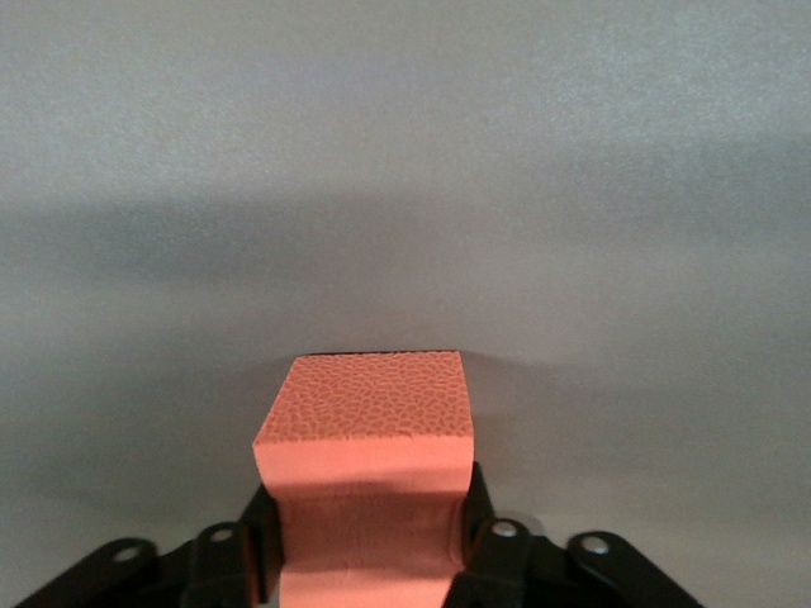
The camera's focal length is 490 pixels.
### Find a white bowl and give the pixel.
White bowl not visible.

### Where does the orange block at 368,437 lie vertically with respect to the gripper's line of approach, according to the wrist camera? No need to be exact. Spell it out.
Up three centimetres.

